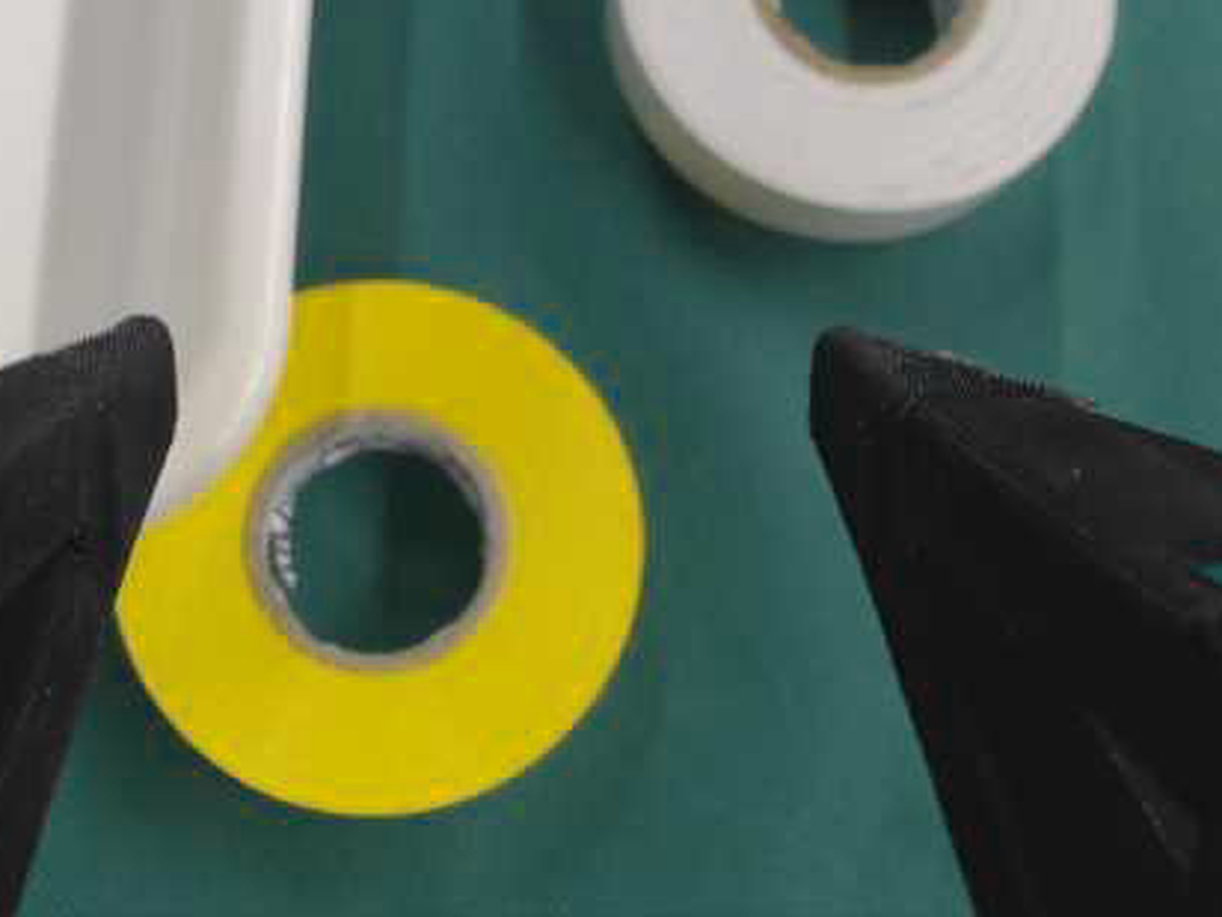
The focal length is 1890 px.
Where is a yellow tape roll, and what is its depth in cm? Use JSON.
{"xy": [395, 363], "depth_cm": 26.8}
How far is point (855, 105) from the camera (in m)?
0.279
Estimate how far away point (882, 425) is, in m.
0.147
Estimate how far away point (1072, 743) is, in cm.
12.5
